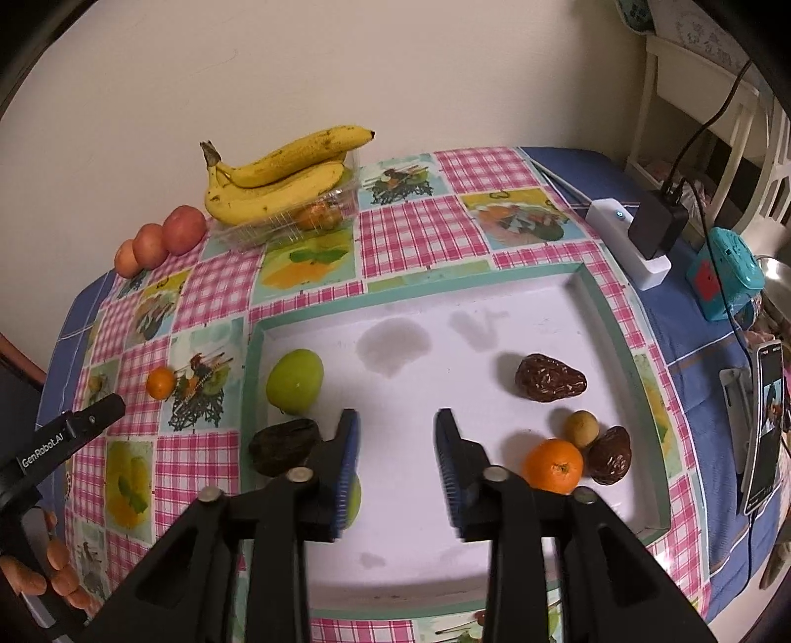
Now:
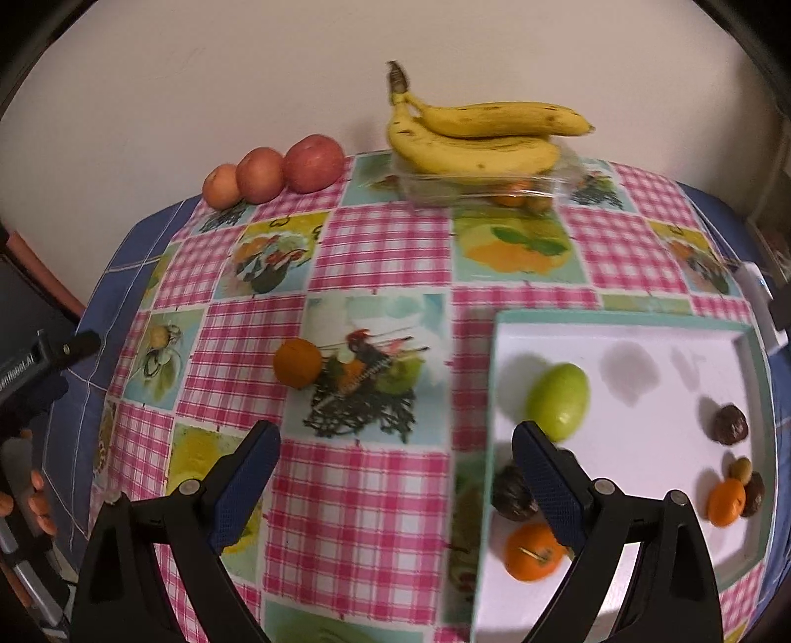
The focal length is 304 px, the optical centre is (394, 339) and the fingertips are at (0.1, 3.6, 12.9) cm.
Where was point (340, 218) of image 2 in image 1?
[196, 272]
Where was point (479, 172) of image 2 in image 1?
[264, 214]
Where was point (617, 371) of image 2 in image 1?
[377, 348]
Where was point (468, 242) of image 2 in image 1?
[268, 271]
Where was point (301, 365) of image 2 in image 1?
[160, 385]
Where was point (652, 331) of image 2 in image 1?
[420, 302]
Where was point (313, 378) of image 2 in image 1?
[170, 392]
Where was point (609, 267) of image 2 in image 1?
[385, 256]
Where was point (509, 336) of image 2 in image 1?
[274, 339]
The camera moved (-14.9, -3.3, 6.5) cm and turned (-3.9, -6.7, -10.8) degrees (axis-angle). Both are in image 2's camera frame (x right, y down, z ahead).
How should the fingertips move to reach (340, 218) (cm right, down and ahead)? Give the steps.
Match in image 1: (196, 272)
Lens distortion: too large to triangulate
Depth by eye ≈ 30.0 cm
Right of the camera ≈ -5.6 cm
Down from the camera ≈ -12.8 cm
Offset = (right, down, depth) - fingertips = (-5.6, -12.8, 30.0) - (0.1, 3.6, 12.9) = (-5.7, -16.4, 17.1) cm
Between the fingers? no
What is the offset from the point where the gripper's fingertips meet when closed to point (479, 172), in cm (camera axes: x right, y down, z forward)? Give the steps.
Match in image 1: (264, 214)
Lens distortion: too large to triangulate
Depth by eye ≈ 22.2 cm
Right of the camera ≈ 7.2 cm
Down from the camera ≈ -14.2 cm
Offset = (right, down, depth) - fingertips = (7.2, -14.2, 22.2) - (0.1, 3.6, 12.9) = (7.1, -17.8, 9.3) cm
Between the fingers? no
